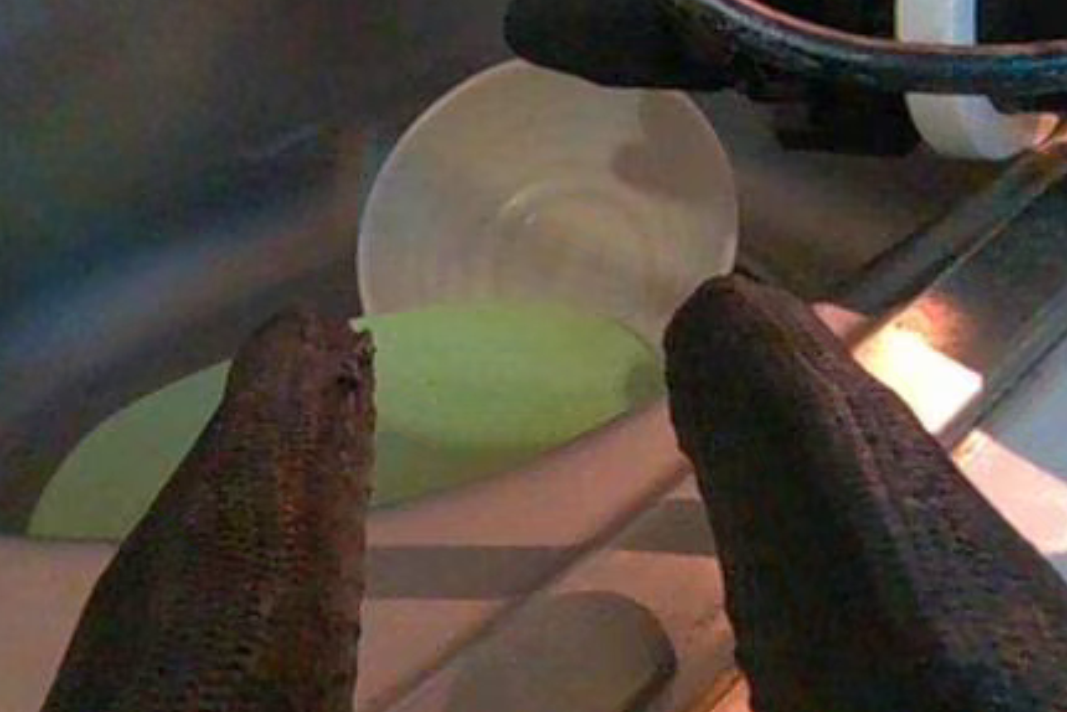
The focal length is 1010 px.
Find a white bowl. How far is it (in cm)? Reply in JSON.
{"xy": [539, 184], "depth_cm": 45.3}
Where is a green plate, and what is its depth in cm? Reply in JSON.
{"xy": [490, 385], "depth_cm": 38.9}
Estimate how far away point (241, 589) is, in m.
0.064
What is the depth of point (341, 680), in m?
0.068
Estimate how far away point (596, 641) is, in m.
0.112
